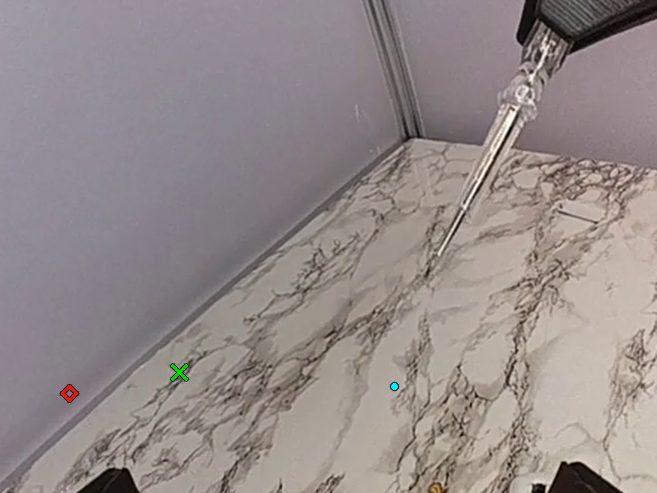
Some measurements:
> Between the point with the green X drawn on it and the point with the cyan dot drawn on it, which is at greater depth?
The point with the green X drawn on it
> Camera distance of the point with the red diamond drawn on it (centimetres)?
57.2 cm
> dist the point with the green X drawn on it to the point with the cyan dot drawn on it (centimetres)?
26.2 cm
